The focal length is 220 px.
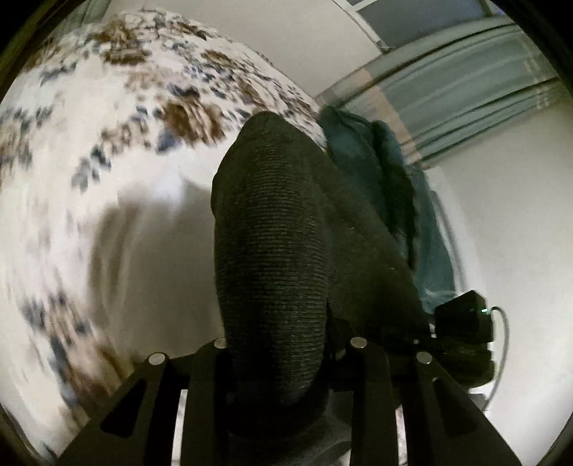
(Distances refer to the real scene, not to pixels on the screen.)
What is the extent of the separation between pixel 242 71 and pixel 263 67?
0.174 meters

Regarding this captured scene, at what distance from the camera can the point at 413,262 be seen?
0.421 metres

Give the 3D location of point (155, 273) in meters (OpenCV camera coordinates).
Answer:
(-0.163, 0.041, 0.229)

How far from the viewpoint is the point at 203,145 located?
13.76 inches

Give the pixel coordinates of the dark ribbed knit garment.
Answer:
(272, 233)

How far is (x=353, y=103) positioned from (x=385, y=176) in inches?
25.67

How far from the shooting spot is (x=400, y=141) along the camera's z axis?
110.8 centimetres

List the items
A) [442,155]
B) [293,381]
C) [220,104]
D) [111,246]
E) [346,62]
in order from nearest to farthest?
[293,381]
[111,246]
[220,104]
[346,62]
[442,155]

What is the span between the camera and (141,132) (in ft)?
0.868

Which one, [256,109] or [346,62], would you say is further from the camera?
[346,62]

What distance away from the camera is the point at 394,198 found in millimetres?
510

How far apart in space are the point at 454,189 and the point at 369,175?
0.898m

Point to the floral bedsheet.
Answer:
(107, 125)

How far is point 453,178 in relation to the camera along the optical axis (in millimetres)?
1035

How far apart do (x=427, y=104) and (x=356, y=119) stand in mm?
617

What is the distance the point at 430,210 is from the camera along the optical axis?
18.05 inches

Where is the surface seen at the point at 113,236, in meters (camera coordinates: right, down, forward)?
(-0.208, -0.004, 0.199)

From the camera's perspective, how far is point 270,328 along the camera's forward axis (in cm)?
7.3

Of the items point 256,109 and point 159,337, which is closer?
point 159,337
